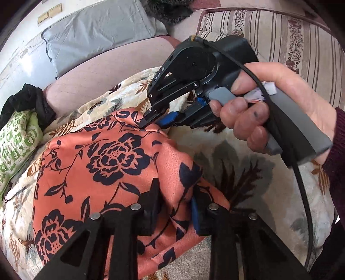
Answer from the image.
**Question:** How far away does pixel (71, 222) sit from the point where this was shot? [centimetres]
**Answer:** 8.8

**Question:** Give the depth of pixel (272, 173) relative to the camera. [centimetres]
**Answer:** 13.7

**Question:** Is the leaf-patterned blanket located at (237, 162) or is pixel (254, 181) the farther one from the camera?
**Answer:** leaf-patterned blanket located at (237, 162)

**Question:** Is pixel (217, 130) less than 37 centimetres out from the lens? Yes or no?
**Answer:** Yes

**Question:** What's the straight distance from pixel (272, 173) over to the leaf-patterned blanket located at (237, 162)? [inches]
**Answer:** 2.2

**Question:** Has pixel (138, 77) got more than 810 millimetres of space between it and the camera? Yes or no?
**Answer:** No

